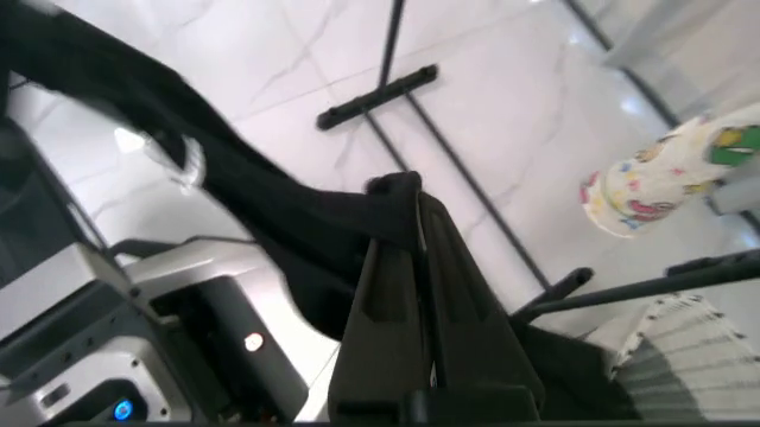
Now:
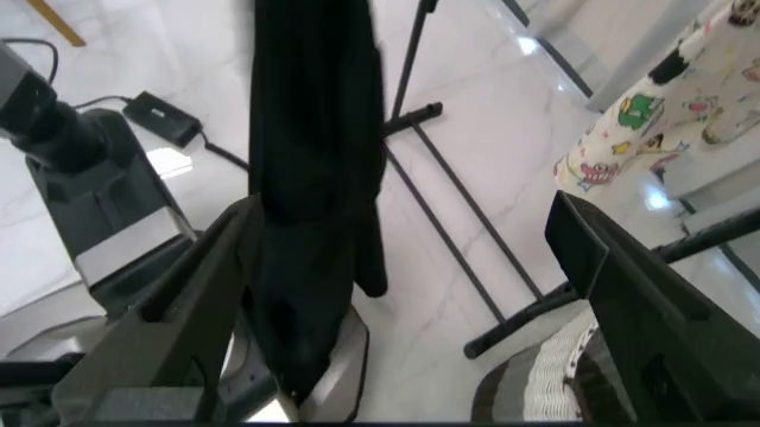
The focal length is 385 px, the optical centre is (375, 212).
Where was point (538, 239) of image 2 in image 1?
[550, 221]
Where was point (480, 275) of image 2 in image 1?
[482, 266]
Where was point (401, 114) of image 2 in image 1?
[390, 81]
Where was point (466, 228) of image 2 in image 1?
[465, 210]
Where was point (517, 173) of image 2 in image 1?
[523, 145]
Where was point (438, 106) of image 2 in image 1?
[433, 69]
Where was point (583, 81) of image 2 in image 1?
[602, 30]
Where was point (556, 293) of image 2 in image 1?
[567, 284]
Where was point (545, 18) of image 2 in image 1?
out of view
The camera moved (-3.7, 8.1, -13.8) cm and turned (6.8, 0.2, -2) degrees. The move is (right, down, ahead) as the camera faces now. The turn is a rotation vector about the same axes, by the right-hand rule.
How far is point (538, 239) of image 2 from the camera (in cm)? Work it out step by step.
Same point in image 1: (550, 221)
Lens distortion: small
With the camera's turn undone = (550, 221) rotated by (-6.8, -0.2, 2) degrees = (549, 273)
Shift in y = 273 - 239 = 34 px
Pixels from centre = 273 - 212 = 61 px
Depth = (focal length * move down - pixels from centre * move ahead) / shift = (385 * 8.1 - 61 * (-13.8)) / 34 = (3118.5 - (-841.8)) / 34 = 3960.3 / 34 = 116.5 cm
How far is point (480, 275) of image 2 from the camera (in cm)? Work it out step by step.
Same point in image 1: (482, 266)
Lens distortion: small
With the camera's turn undone = (482, 266) rotated by (-6.8, -0.2, 2) degrees = (480, 317)
Shift in y = 317 - 275 = 42 px
Pixels from centre = 317 - 212 = 105 px
Depth = (focal length * move down - pixels from centre * move ahead) / shift = (385 * 8.1 - 105 * (-13.8)) / 42 = (3118.5 - (-1449)) / 42 = 4567.5 / 42 = 108.8 cm
